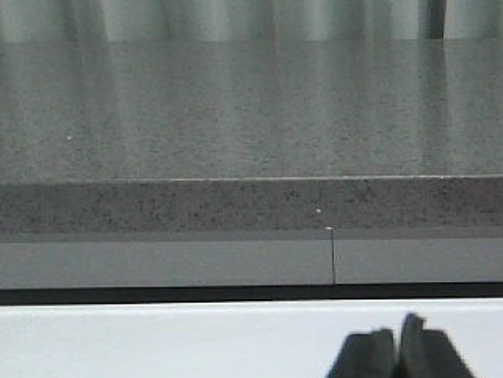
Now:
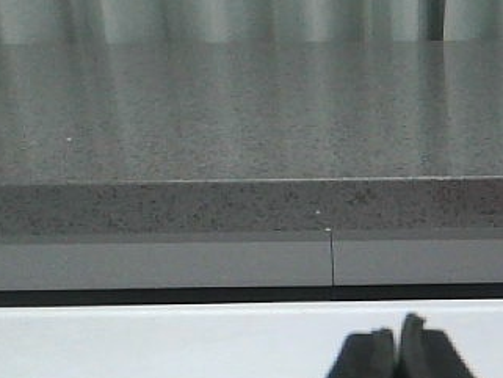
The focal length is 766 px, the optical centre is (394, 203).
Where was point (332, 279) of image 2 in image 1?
[333, 278]
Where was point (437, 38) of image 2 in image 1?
[438, 36]
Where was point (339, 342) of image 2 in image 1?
[339, 342]
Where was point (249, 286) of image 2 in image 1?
[250, 285]
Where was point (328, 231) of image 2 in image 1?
[329, 230]
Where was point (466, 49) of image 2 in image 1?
[466, 47]
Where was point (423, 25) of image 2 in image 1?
[424, 24]
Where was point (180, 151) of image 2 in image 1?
[181, 149]
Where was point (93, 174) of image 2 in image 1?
[93, 173]
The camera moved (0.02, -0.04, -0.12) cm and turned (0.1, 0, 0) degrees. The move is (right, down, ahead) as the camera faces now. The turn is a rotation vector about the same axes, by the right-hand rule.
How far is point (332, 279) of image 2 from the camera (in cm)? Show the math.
Same point in image 1: (333, 278)
Lens distortion: small
Corrected for the turn = (333, 278) rotated by (-0.1, 0, 0) degrees = (333, 279)
Shift in x = 333 − 332 = 1 px, too small to triangulate
Depth by eye ≈ 58.0 cm
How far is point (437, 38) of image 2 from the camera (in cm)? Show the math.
Same point in image 1: (438, 36)
Lens distortion: small
Corrected for the turn = (438, 36) rotated by (-0.1, 0, 0) degrees = (438, 37)
Shift in x = 438 − 437 = 1 px, too small to triangulate
Depth by eye ≈ 114.0 cm
